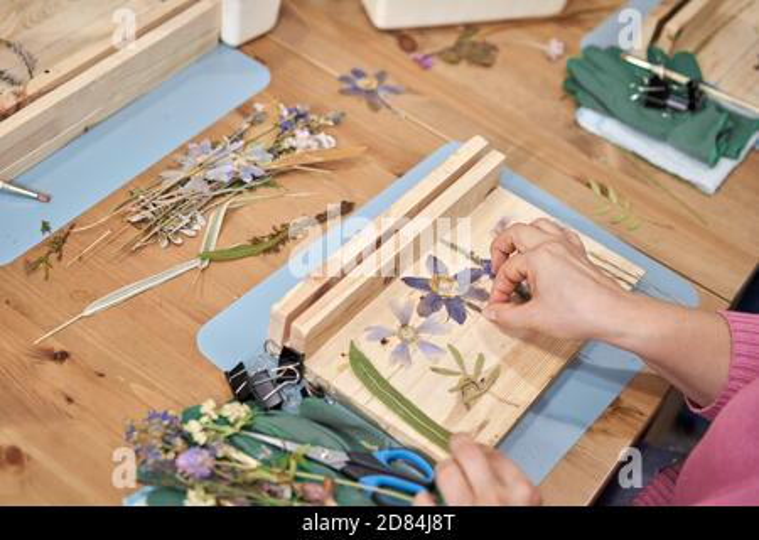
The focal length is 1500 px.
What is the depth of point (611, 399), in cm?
136.0
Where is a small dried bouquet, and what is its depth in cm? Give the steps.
Position in the image: (230, 171)
Endpoints: (132, 223), (341, 113)
Size in the image = √((341 − 132)² + (223 − 113)²) = 236 px
Real size ≈ 22.9 cm
Distance from the camera = focal length × real size / size in the image = 1500 × 22.9 / 236 = 145.6 cm
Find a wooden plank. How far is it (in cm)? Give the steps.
Position in the image: (469, 338)
Endpoints: (307, 365), (641, 274)
Size in the image = √((641 − 307)² + (365 − 274)²) = 346 px
Real size ≈ 30.5 cm
Distance from the camera = focal length × real size / size in the image = 1500 × 30.5 / 346 = 132.2 cm
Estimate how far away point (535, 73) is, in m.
1.65
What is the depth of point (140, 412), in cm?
128.3
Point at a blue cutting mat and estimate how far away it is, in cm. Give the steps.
Position in the image: (559, 397)
Endpoints: (211, 319), (640, 363)
Size in the image = √((640 − 211)² + (363 − 319)²) = 431 px
Real size ≈ 38.8 cm
Distance from the camera = focal length × real size / size in the image = 1500 × 38.8 / 431 = 135.0 cm
